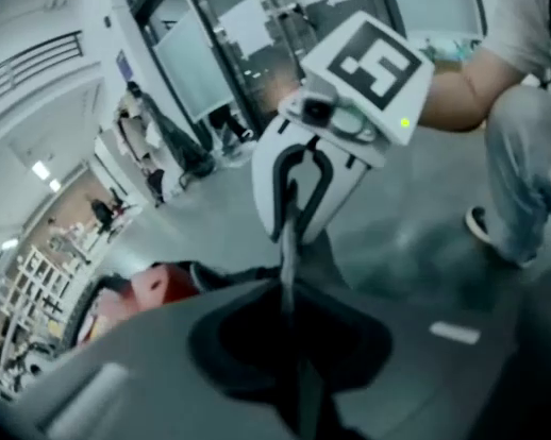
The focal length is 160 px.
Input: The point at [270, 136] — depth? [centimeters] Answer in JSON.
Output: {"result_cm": 12.7}
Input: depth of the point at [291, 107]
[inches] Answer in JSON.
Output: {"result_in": 4.3}
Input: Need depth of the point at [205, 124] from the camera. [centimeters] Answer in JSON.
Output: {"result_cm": 195.5}
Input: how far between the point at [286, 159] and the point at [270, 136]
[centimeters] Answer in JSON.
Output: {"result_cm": 2.5}
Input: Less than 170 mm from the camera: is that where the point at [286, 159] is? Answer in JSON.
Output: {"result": true}
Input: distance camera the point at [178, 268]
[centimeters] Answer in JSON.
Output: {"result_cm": 16.4}
